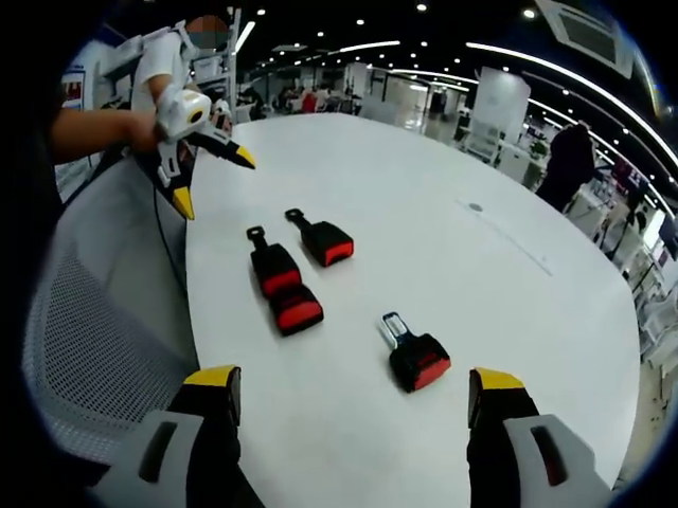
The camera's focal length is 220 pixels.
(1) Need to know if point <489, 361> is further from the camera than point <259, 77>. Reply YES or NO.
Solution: NO.
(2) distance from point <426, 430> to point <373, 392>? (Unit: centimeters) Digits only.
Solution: 6.9
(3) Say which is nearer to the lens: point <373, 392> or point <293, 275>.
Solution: point <373, 392>
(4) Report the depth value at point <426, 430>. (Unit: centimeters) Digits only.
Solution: 16.2
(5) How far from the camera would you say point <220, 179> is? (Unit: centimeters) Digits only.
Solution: 53.5
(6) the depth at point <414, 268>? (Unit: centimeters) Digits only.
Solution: 32.2
